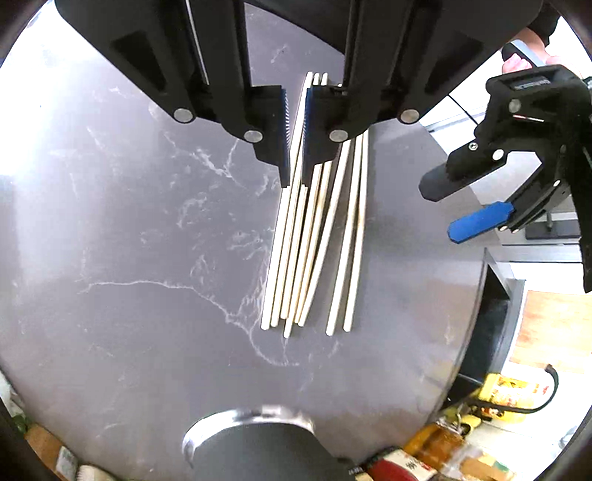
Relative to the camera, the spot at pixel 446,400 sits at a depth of 267 mm.
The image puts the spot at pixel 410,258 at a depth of 196 mm.
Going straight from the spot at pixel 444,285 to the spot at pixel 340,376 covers 169 mm.
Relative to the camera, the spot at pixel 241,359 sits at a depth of 125 mm.
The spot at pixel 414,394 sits 212 mm from the camera.
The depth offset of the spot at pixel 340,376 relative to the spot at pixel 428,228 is -53 mm.
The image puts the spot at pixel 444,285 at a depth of 229 mm.
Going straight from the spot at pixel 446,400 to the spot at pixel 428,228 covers 344 mm.
